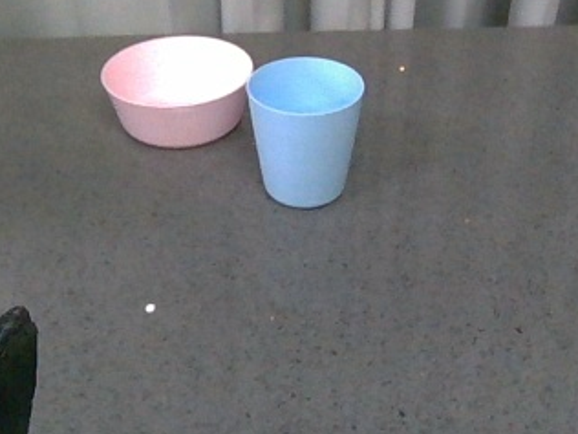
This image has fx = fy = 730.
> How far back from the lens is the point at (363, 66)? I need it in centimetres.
66.7 cm
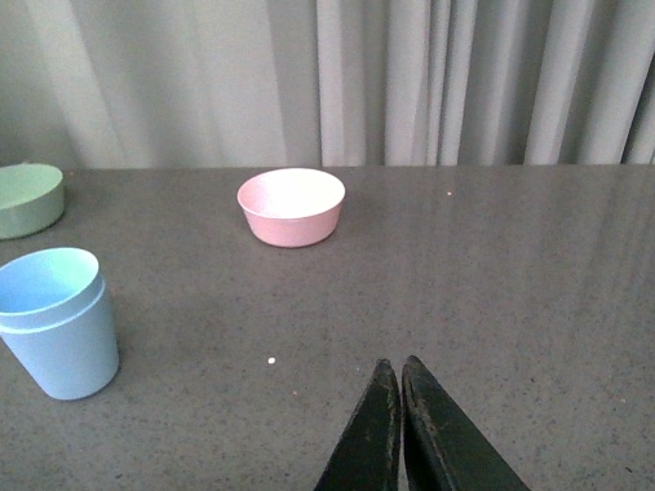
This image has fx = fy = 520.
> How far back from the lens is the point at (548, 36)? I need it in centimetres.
64.4 cm
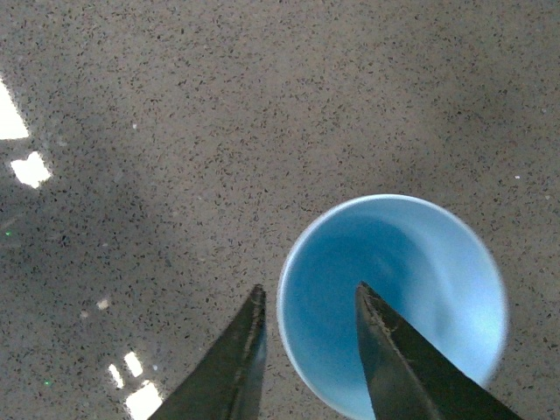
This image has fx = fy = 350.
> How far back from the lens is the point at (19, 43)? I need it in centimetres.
23.3 cm
